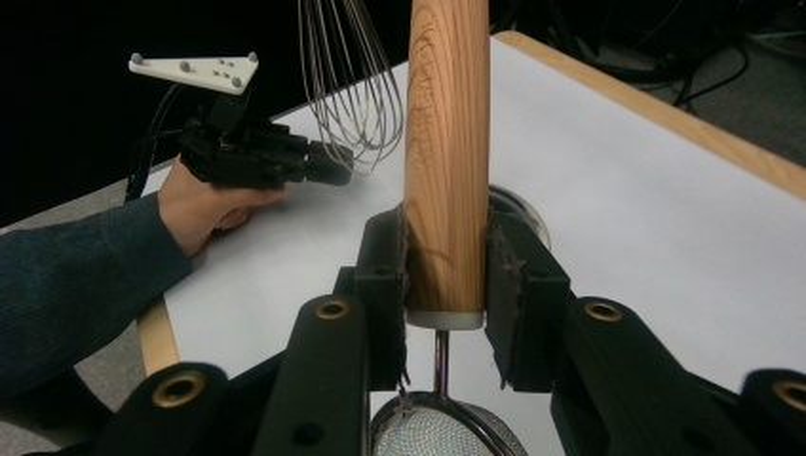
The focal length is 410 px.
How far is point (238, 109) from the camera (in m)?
0.311
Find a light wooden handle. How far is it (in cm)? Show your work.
Location: (445, 196)
Edge pixels: (406, 163), (488, 164)
Size in pixels = sqrt((488 - 406)^2 + (164 - 163)^2) = 82 px
Actual size ≈ 2.1 cm
Depth = focal length * actual size / size in pixels = 410 * 2.1 / 82 = 10.5 cm
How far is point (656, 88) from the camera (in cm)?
143.1
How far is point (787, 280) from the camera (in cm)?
30.1
